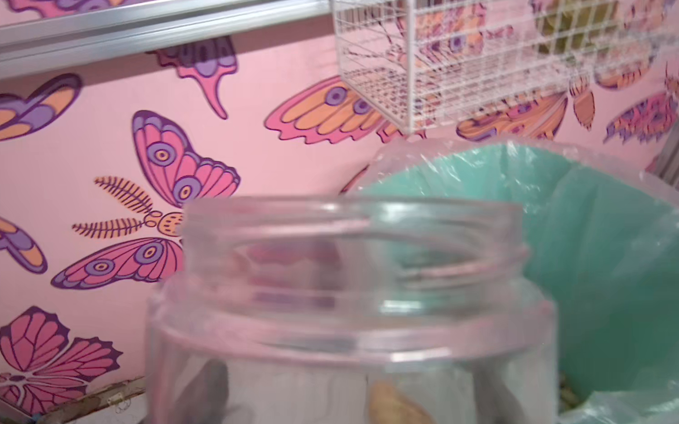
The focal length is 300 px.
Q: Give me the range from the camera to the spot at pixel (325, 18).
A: Approx. 31.4cm.
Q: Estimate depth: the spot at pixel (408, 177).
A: Approx. 27.1cm.
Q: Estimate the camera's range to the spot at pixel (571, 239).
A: Approx. 26.1cm.
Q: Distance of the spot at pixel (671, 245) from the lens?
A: Approx. 19.1cm.
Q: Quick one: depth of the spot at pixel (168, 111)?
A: Approx. 31.2cm.
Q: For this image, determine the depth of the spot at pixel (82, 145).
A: Approx. 30.1cm.
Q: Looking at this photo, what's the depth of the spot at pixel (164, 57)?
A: Approx. 29.0cm.
